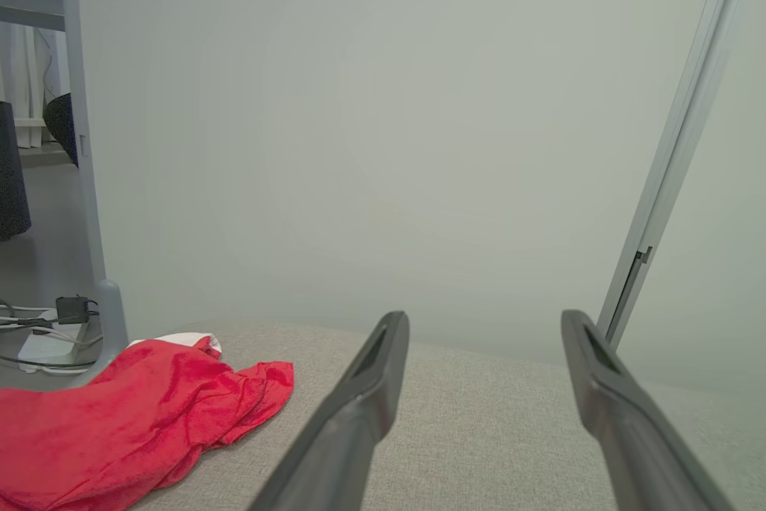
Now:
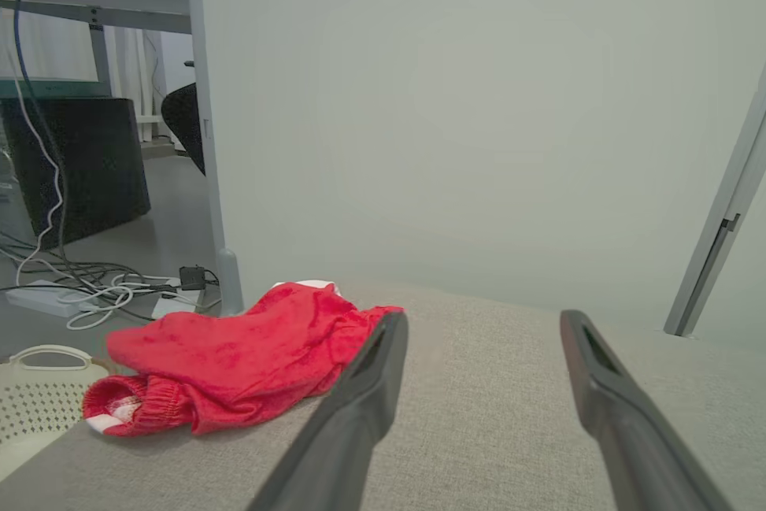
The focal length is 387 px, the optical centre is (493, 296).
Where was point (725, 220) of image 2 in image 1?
[639, 253]
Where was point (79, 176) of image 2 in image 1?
out of view
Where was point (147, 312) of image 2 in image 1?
[13, 352]
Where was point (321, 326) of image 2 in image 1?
[179, 398]
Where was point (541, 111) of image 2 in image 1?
[459, 141]
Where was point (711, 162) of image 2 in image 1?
[625, 197]
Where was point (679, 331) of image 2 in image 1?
hidden
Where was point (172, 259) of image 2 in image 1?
[54, 285]
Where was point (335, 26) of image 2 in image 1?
[234, 41]
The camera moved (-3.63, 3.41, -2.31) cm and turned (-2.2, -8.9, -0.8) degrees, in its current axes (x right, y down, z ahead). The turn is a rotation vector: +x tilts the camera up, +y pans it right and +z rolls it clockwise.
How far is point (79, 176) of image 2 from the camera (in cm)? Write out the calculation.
Same point in image 1: out of view, so can't triangulate
Depth by eye ≈ 127.3 cm
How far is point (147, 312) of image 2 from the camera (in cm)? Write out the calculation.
Same point in image 1: (13, 352)
Lens distortion: too large to triangulate
Depth by eye ≈ 98.1 cm
